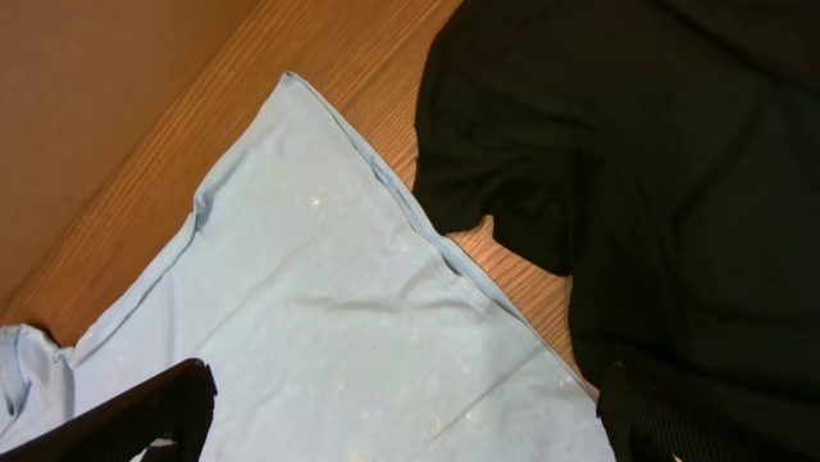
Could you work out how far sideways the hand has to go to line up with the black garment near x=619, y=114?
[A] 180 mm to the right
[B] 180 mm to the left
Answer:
A
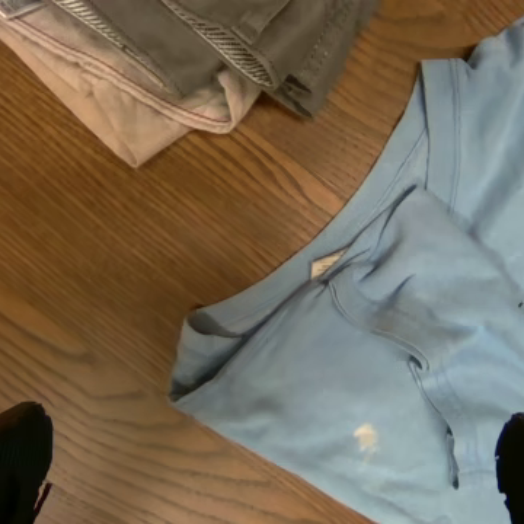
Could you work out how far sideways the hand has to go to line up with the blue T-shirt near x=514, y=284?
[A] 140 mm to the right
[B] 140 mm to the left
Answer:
A
